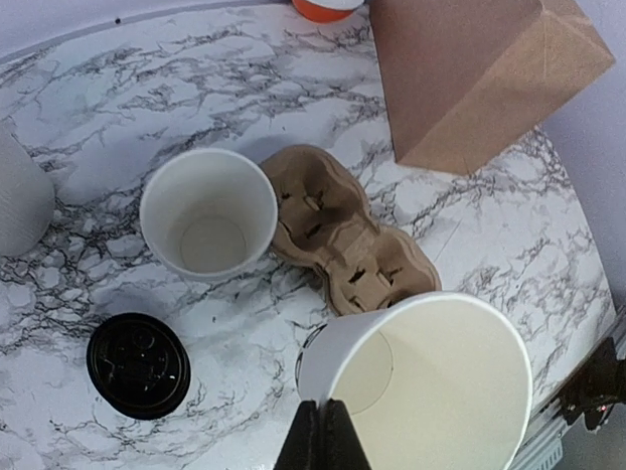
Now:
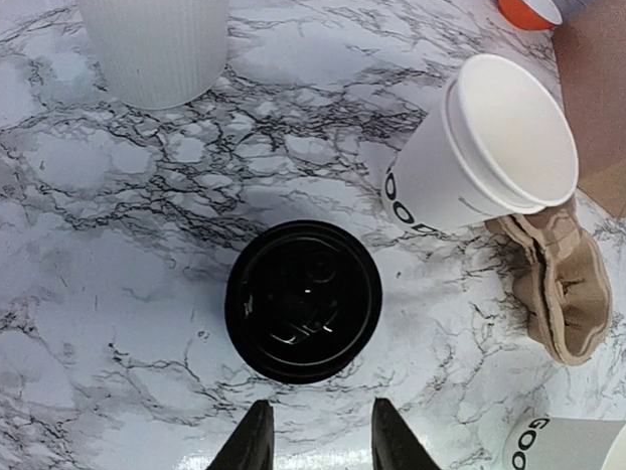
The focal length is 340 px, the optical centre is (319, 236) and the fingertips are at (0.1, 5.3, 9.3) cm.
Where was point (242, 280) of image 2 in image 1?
[103, 359]
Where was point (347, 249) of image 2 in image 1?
[149, 324]
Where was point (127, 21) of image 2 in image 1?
out of view
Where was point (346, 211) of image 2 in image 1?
[162, 285]
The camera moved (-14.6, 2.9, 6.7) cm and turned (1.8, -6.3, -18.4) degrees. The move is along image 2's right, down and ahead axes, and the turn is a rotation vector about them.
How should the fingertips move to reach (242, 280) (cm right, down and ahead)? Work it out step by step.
Match in image 1: (103, 359)
Lens distortion: too large to triangulate
Estimated depth ≈ 18.1 cm
Right of the camera = (x − centre x) × depth / focal length = (242 − 319) × 18.1 / 340 = -4.1 cm
Down from the camera = (y − centre y) × depth / focal length = (280 − 236) × 18.1 / 340 = 2.3 cm
From the fingertips = (right, down, depth) − fingertips = (-4.1, 2.3, 18.1) − (0.1, 5.3, 9.3) = (-4.2, -3.0, 8.8) cm
Between the fingers? no
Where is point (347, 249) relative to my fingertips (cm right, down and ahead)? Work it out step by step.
Match in image 1: (149, 324)
Lens distortion: too large to triangulate
Estimated depth ≈ 19.8 cm
Right of the camera = (x − centre x) × depth / focal length = (347 − 319) × 19.8 / 340 = 1.6 cm
Down from the camera = (y − centre y) × depth / focal length = (249 − 236) × 19.8 / 340 = 0.8 cm
From the fingertips = (right, down, depth) − fingertips = (1.6, 0.8, 19.8) − (0.1, 5.3, 9.3) = (1.5, -4.5, 10.5) cm
Between the fingers? no
